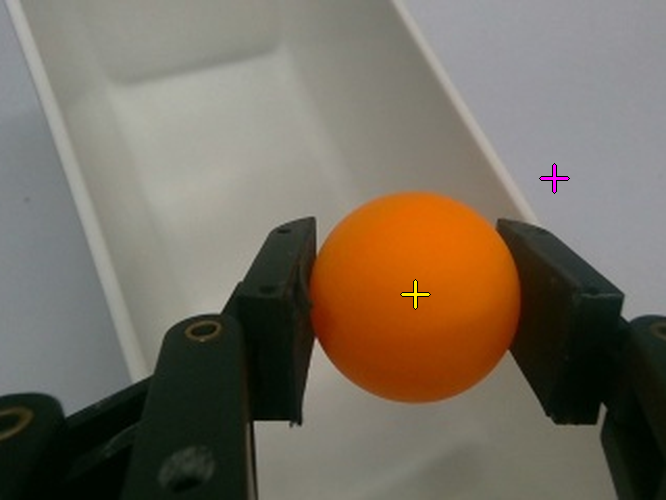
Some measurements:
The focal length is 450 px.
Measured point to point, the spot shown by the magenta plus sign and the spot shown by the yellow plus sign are 18.6 cm apart.
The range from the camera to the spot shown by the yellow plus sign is 8.1 cm.
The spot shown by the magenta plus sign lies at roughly 23.0 cm from the camera.
